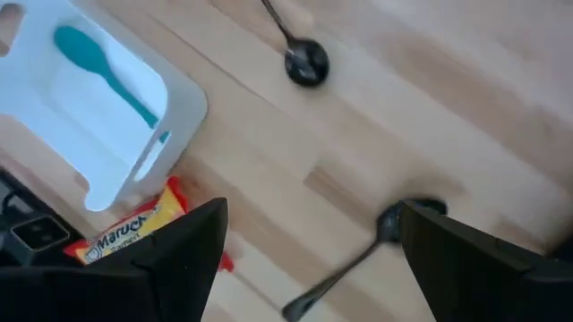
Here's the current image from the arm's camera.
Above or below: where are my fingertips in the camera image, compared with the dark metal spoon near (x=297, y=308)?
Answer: In the camera image, the fingertips are above the dark metal spoon near (x=297, y=308).
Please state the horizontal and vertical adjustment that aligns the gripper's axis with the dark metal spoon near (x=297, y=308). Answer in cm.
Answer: It's 0.1 cm right and 19.9 cm down in the gripper's frame.
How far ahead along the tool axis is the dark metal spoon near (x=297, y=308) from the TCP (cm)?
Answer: It's 13.8 cm.
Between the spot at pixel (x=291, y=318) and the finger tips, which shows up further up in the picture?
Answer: In the picture, the finger tips appear further up.
